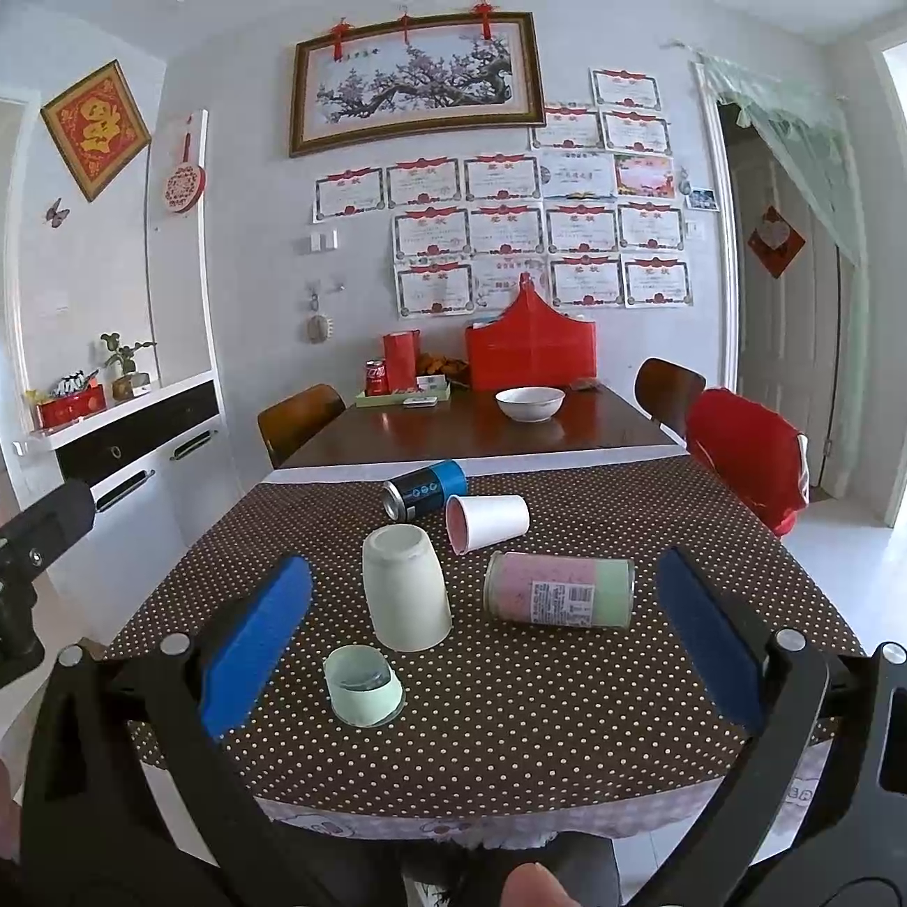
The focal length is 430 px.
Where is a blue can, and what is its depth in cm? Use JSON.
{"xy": [426, 489], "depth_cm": 60.3}
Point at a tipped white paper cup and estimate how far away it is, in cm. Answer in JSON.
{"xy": [489, 522], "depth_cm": 50.8}
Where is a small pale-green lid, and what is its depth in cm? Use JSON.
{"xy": [363, 686], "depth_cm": 27.7}
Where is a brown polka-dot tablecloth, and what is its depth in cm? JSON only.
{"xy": [550, 726], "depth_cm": 27.5}
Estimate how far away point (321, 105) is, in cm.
125.0
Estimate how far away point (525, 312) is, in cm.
132.5
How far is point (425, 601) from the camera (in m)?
0.359
